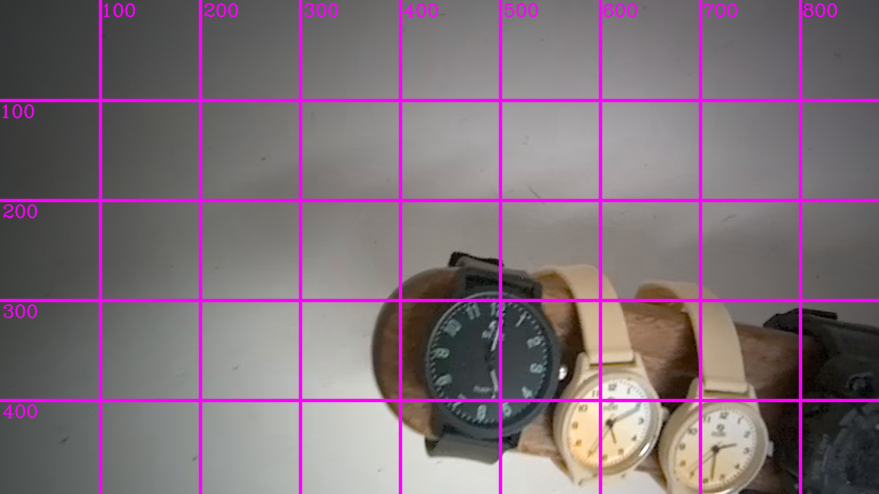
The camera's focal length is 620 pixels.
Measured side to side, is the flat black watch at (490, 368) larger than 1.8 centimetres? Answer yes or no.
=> Yes.
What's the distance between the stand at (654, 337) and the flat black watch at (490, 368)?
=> 5 centimetres.
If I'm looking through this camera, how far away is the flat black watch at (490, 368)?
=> 18 centimetres.
